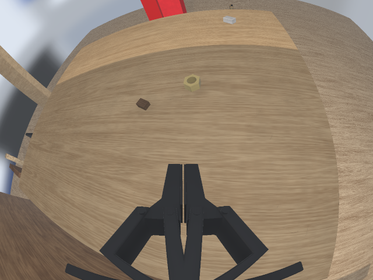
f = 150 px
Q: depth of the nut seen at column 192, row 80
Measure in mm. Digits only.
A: 376
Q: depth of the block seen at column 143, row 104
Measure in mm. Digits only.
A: 372
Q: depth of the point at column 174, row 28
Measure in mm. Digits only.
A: 546
